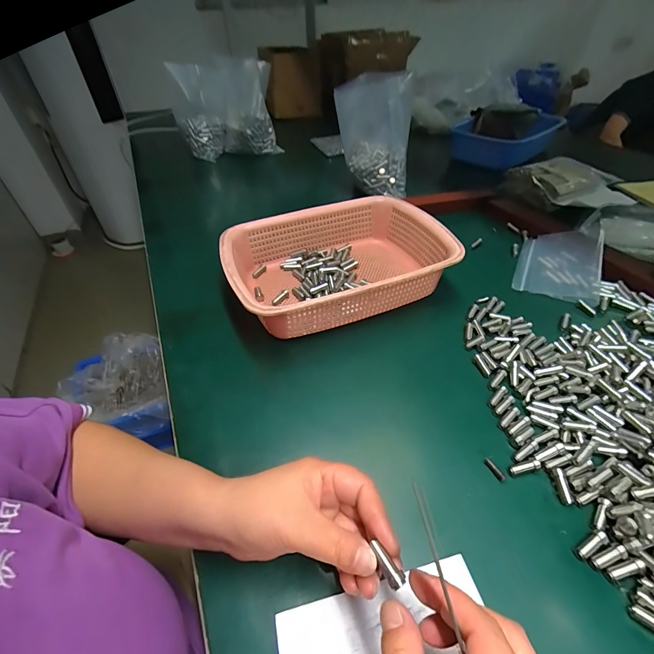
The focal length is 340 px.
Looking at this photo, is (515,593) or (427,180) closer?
(515,593)

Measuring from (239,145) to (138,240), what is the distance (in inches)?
61.13

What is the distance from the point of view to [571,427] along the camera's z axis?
0.323m

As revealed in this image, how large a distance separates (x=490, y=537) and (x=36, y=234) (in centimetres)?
265.8

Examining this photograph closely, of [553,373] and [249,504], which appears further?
[553,373]

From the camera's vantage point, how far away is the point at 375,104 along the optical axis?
656mm

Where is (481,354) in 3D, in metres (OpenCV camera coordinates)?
(0.181, 0.032, 0.400)

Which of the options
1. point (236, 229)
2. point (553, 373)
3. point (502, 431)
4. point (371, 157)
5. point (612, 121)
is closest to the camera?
point (502, 431)

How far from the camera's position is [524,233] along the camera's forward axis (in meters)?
0.614

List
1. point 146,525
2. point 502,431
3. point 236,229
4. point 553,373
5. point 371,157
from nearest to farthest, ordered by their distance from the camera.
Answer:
1. point 146,525
2. point 502,431
3. point 553,373
4. point 236,229
5. point 371,157

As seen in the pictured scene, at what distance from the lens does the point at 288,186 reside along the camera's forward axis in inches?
46.32

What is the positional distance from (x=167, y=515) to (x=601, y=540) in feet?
1.048

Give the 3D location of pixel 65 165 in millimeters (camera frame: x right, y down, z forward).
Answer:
(-1551, -958, 2023)

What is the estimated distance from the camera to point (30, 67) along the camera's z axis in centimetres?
162.5

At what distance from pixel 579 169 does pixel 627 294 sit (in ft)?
1.263

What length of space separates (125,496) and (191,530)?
0.061m

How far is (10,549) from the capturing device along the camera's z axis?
17.6cm

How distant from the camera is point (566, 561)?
0.845 ft

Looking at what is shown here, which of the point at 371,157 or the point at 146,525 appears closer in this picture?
the point at 146,525

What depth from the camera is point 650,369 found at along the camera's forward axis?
36.5 centimetres

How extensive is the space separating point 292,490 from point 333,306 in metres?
0.219

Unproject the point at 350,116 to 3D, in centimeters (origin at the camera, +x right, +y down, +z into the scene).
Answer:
(4.6, -40.9, 66.2)

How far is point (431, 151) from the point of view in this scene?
1.142 meters
